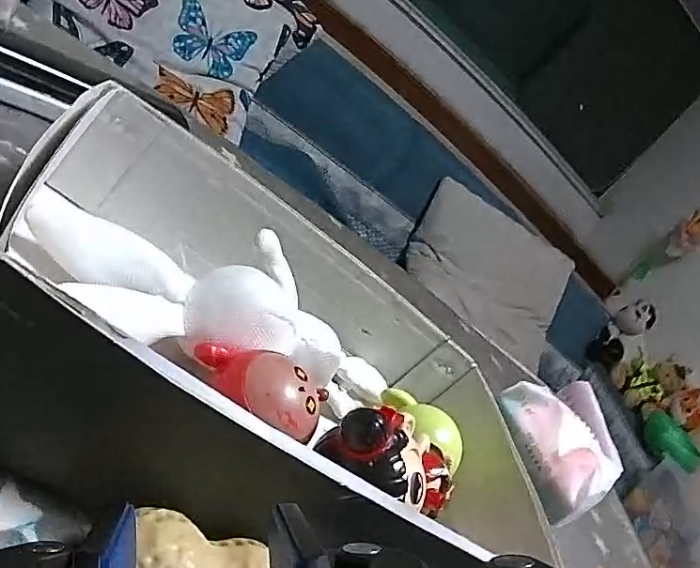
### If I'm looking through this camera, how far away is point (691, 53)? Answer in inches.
116.6 in.

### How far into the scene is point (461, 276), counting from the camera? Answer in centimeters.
216.9 cm.

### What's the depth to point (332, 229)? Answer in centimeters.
68.2 cm.

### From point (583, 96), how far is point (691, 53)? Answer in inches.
25.5 in.

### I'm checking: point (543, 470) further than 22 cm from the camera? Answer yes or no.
Yes.

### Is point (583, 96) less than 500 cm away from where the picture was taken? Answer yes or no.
Yes.

